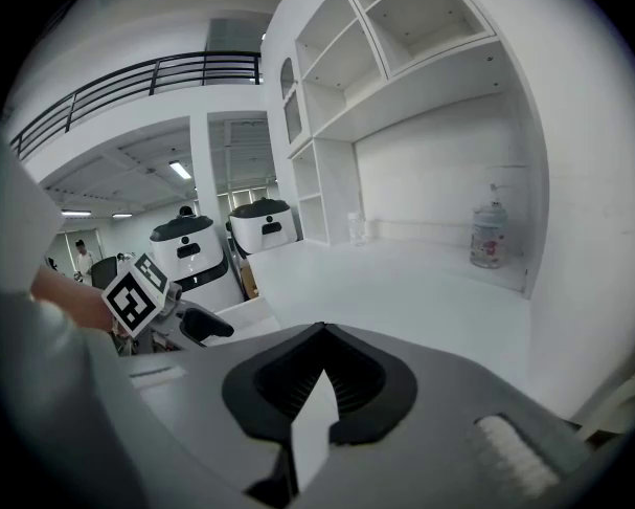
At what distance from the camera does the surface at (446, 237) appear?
I'd say 46.7 cm.

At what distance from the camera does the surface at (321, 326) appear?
I'd say 10.2 cm.

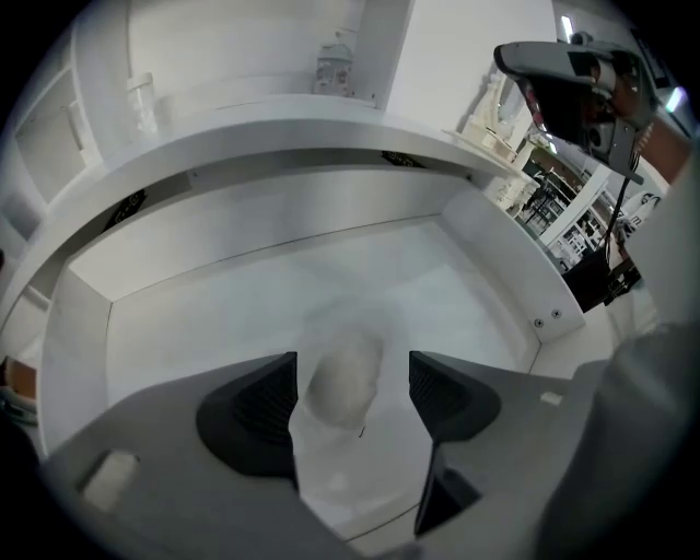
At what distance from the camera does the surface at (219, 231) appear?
I'd say 13.6 cm.

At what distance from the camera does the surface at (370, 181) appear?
I'd say 17.3 cm.

